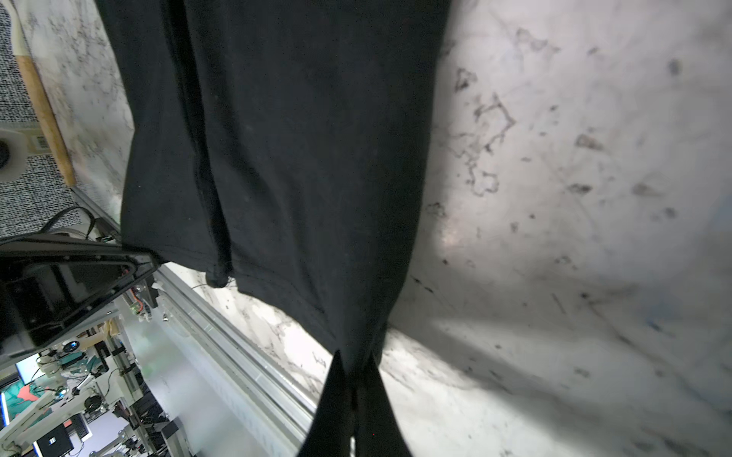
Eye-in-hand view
(1) Tell me by how much the spot at [207, 382] is farther from the camera than the spot at [612, 342]. Give it in mm.
Solution: 242 mm
(2) What's the distance between the spot at [648, 397] and the spot at [207, 382] in mm?
Solution: 381 mm
(3) What's the z-distance of the spot at [500, 370] from the camera in mm?
Solution: 88 mm
(4) camera distance: the spot at [154, 269] less than the spot at [648, 397]?
Solution: no
